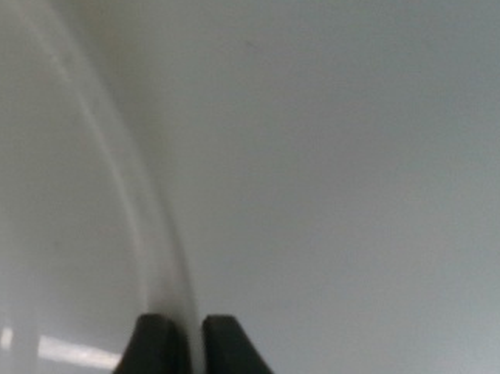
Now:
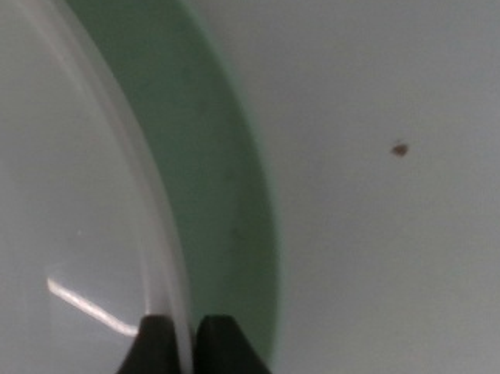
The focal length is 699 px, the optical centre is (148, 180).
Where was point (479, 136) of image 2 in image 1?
out of view
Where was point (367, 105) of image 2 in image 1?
out of view
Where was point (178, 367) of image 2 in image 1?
on the gripper
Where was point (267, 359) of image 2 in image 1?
on the gripper
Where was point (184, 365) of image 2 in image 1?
on the gripper
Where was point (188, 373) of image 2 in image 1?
on the gripper
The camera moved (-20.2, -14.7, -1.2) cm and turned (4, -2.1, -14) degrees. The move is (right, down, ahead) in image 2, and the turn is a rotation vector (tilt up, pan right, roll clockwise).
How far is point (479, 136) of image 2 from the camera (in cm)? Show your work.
Match in image 1: out of view, so can't triangulate
Estimated depth ≈ 15.7 cm
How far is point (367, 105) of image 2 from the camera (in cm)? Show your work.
Match in image 1: out of view, so can't triangulate
Estimated depth ≈ 16.0 cm
